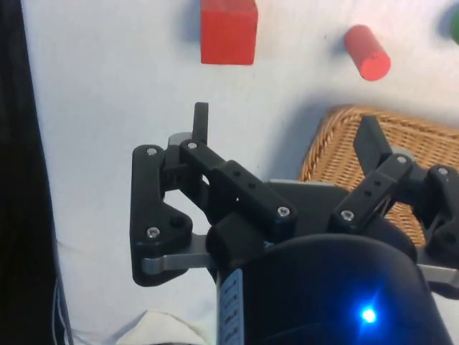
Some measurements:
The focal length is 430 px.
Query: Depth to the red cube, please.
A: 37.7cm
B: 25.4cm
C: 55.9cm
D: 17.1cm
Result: A
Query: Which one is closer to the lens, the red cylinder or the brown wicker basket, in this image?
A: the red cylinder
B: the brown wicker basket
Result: A
